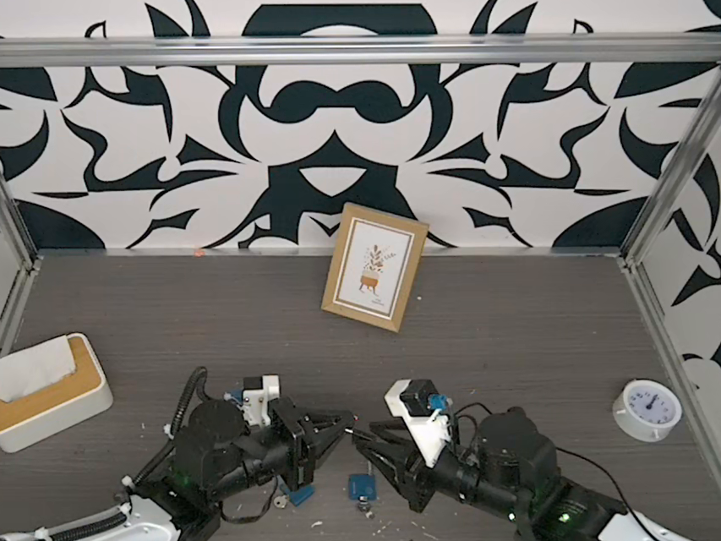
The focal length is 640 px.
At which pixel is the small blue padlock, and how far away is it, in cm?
(360, 485), 92.9 cm
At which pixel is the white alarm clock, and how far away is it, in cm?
(646, 408), 100.1 cm
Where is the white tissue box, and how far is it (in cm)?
(35, 395), 97.2 cm
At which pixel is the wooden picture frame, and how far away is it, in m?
(375, 259), 1.090 m
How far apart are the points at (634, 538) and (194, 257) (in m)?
0.900
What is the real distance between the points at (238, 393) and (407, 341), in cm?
42.0
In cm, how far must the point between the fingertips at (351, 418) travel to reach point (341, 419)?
1.4
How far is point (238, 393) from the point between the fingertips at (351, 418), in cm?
14.3
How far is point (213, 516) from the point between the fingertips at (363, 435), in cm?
21.0
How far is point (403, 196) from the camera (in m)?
1.200
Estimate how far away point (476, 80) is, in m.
1.020
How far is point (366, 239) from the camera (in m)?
1.079
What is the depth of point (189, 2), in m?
0.912
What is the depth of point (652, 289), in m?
1.255
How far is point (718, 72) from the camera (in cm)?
99.6
